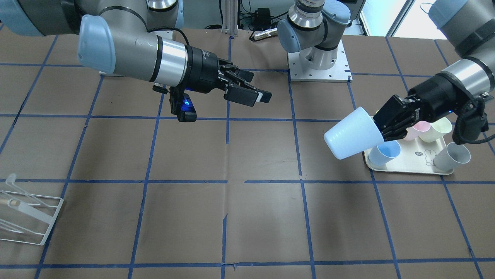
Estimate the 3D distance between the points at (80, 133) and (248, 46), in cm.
72.6
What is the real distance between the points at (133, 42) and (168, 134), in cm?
55.8
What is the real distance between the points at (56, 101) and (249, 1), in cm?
183.6
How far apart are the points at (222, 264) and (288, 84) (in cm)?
68.4
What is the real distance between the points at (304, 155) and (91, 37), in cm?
70.0
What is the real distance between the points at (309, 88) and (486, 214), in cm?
69.5
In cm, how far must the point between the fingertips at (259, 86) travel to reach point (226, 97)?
12.0
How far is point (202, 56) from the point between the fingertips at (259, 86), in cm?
14.9
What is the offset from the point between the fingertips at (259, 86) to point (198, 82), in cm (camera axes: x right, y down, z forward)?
-11.1, 1.3, -9.9
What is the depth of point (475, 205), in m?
0.846
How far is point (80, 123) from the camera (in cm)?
93.6
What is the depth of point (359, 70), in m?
1.116
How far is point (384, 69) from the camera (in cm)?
113.2
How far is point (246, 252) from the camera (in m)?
0.749
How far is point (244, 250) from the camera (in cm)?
75.1
